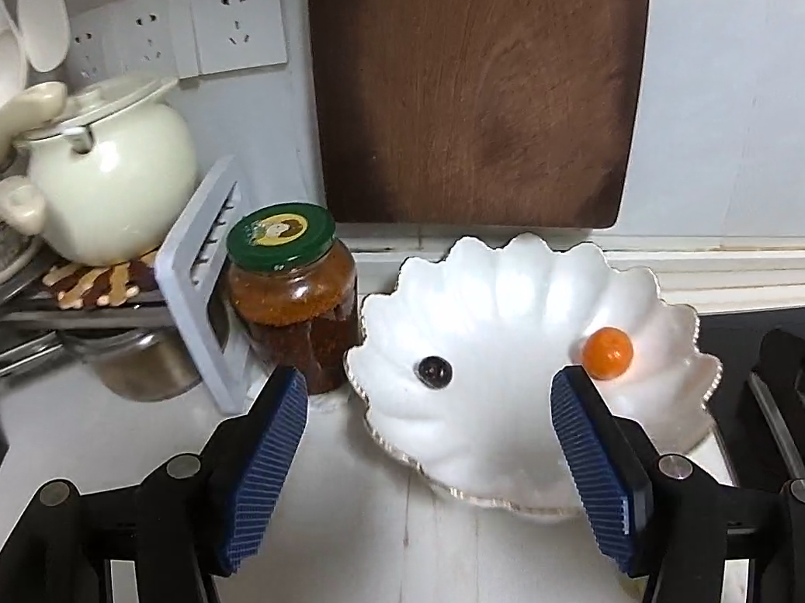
Question: If a cursor that belongs on the orange @ column 608, row 348 sat on the green-lidded jar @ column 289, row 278 instead, which way would it be off, right or left?
Answer: Left

Question: For a vector drawn from the green-lidded jar to the orange @ column 608, row 348 in image coordinates, does its horizontal component point left or right?
Answer: Right

